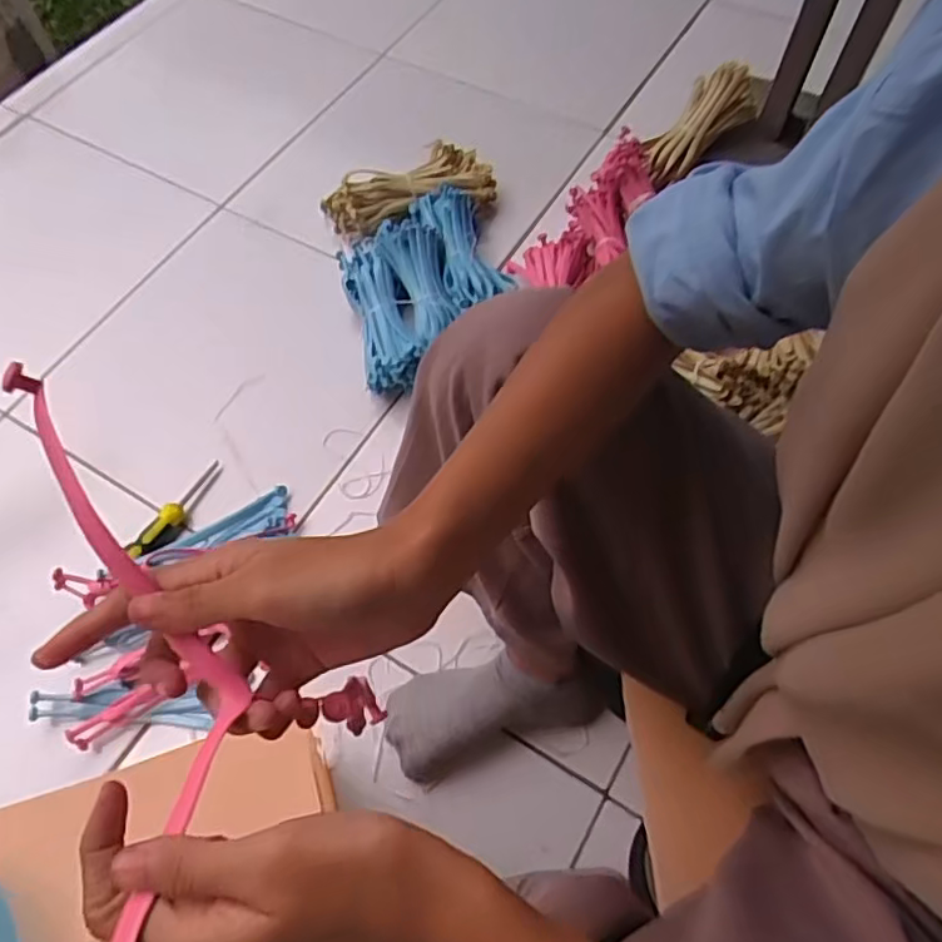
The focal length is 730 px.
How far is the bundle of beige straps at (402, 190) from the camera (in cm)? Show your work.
Opposite edges: (321, 205), (493, 170)
Real size ≈ 23.2 cm
Apparent size = √((493 − 321)² + (205 − 170)²) = 176 px
Distance = focal length × real size / apparent size = 730 × 23.2 / 176 = 96.2 cm
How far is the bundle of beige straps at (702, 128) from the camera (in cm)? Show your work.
Opposite edges: (649, 166), (753, 77)
Real size ≈ 17.7 cm
Apparent size = √((753 − 649)² + (166 − 77)²) = 137 px
Distance = focal length × real size / apparent size = 730 × 17.7 / 137 = 94.3 cm
